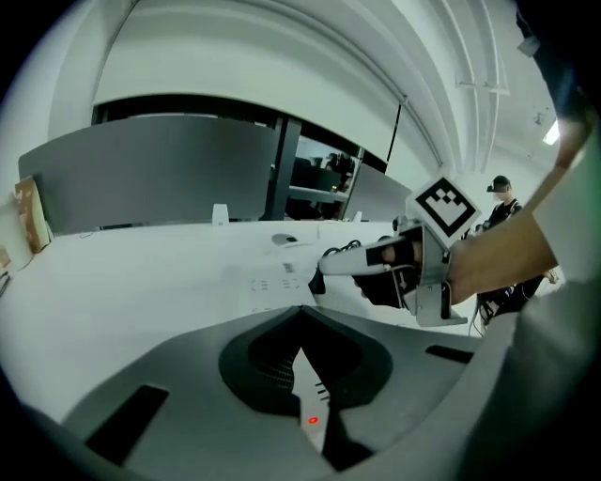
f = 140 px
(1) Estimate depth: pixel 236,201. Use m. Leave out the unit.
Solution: 0.336
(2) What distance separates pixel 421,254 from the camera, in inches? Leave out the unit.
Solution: 4.7
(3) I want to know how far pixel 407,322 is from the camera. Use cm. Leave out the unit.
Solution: 18.7
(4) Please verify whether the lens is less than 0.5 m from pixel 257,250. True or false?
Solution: true
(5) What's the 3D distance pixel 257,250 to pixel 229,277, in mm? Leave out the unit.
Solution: 93
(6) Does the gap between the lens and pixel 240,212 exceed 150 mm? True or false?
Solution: true
